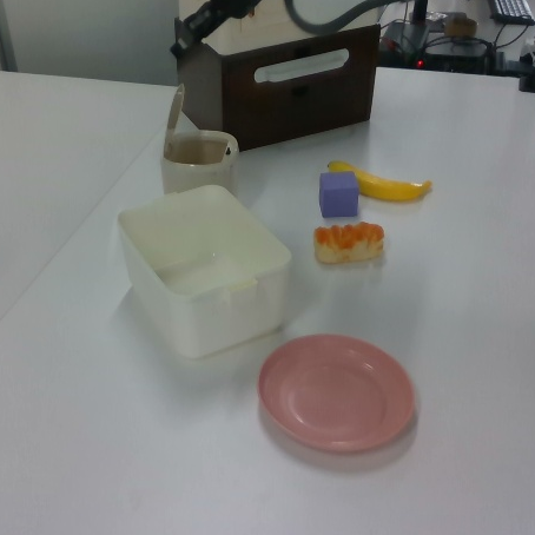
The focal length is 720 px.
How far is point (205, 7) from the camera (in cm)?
104.9
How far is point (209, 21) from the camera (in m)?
1.06
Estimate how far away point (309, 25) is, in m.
0.91
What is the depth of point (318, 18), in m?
0.89
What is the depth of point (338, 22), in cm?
89.6
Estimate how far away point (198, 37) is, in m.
1.10
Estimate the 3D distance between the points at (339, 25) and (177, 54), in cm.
31.5
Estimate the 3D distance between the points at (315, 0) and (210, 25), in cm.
24.0
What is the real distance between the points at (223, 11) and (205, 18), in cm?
2.9
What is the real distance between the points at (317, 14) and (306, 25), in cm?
2.5
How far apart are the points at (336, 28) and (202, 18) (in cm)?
22.9
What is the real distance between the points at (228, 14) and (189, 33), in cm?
6.5
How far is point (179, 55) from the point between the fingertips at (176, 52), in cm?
1.3
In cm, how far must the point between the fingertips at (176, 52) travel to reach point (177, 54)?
1.7
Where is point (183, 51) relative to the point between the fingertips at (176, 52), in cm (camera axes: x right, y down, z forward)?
1.1, 0.3, -1.6
